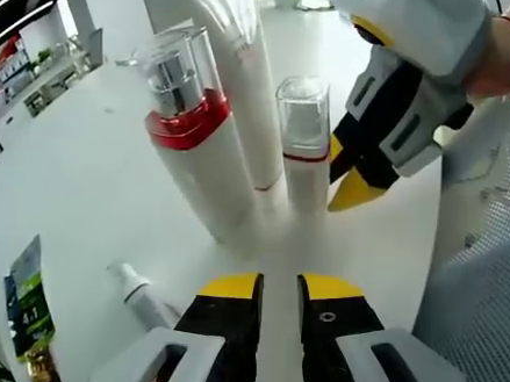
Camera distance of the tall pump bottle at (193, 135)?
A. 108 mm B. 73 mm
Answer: A
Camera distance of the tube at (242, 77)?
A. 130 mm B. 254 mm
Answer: A
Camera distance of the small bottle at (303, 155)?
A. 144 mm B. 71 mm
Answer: A
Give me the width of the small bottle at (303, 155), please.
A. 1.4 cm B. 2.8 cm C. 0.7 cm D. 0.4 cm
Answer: B
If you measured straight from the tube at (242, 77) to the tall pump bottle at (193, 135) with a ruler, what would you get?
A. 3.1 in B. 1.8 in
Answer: B
